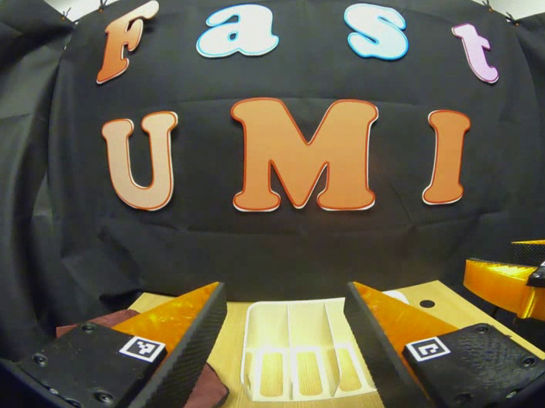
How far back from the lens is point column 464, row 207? 63.9cm.
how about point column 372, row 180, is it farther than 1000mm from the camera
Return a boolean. false
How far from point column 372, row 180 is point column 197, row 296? Just about 59.3cm.
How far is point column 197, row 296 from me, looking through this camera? Maybe 13.9cm.
